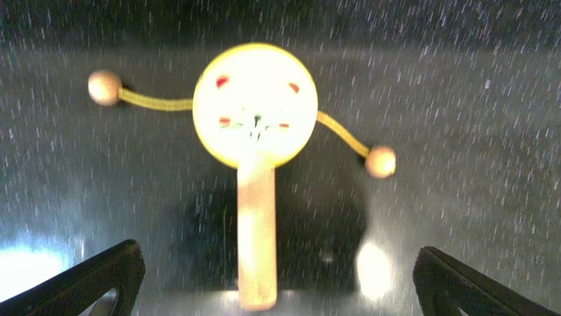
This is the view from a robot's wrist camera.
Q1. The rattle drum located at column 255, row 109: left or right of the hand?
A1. left

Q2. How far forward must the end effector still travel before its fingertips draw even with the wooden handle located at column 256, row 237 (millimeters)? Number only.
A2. 10

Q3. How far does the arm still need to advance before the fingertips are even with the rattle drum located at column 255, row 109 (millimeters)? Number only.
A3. 40

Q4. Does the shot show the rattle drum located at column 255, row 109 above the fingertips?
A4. yes

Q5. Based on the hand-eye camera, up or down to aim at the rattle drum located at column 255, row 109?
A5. up

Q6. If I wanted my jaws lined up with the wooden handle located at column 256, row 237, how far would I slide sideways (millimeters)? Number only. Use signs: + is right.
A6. -9

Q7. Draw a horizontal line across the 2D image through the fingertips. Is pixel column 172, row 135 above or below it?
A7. above

